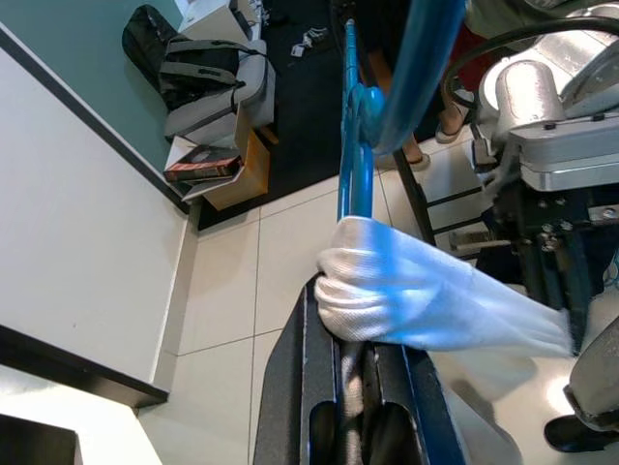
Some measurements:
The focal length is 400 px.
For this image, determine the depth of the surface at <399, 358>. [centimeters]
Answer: 7.2cm from the camera.
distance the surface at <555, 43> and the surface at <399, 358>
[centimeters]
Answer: approx 31.0cm
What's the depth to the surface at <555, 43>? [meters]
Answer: About 0.284m from the camera.
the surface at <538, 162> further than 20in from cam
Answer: no
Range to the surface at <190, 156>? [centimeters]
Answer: It's about 151.4cm away.
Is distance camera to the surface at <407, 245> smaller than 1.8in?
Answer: no
